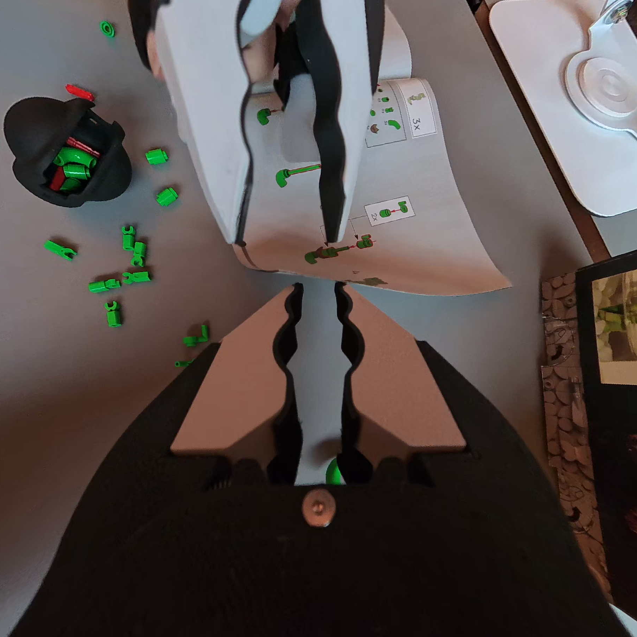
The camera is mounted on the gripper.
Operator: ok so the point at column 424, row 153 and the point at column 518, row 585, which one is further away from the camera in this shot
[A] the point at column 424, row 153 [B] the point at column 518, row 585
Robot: A
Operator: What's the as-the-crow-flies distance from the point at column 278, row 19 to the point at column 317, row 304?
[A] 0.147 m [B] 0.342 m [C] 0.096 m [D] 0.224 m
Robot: A
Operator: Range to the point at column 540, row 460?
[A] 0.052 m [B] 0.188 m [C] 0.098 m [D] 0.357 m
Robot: B
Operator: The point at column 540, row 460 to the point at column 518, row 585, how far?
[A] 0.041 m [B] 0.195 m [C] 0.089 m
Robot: B
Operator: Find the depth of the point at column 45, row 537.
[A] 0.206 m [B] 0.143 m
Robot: B
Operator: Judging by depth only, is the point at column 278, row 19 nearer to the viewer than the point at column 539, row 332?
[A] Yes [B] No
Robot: A
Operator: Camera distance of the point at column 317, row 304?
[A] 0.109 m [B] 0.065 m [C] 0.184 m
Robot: C
